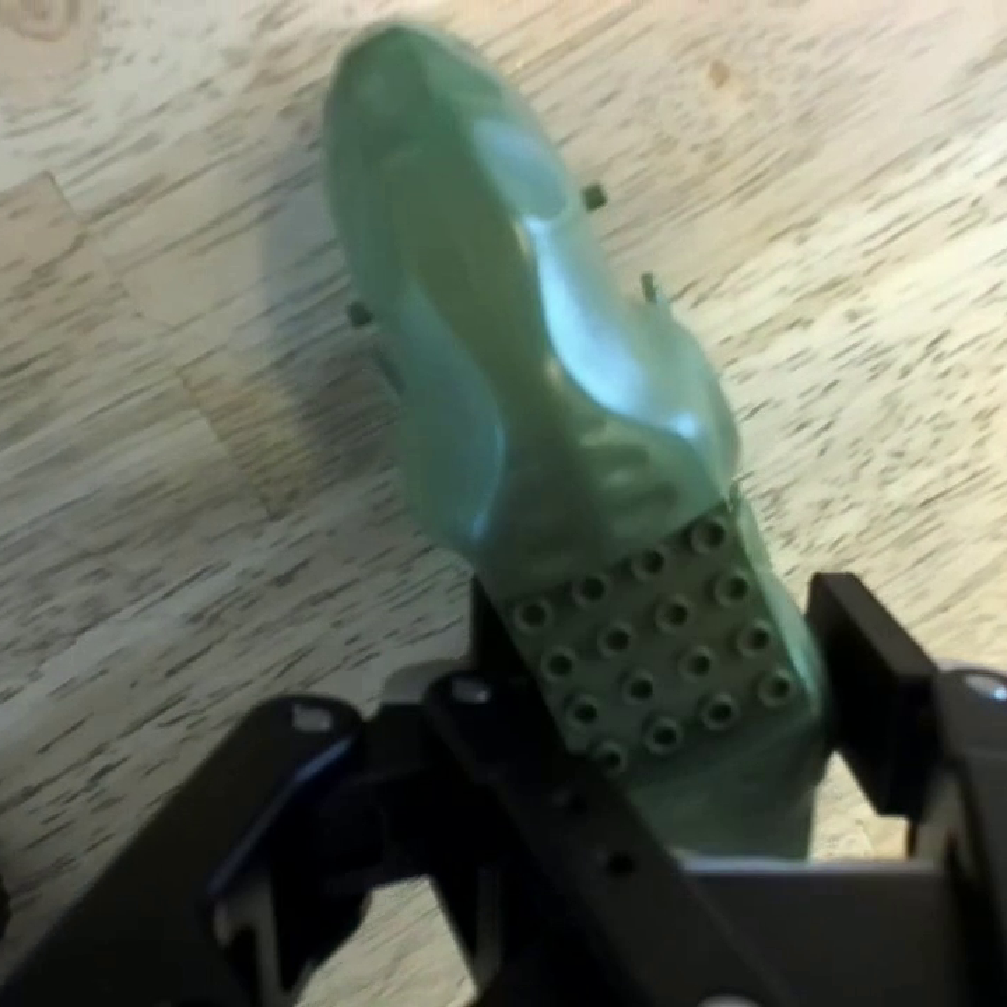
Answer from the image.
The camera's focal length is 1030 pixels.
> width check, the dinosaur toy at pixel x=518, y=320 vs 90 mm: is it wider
No.
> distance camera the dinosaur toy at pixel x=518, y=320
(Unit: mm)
Roughly 121 mm.
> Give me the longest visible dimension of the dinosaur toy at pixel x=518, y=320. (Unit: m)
Roughly 0.116 m.
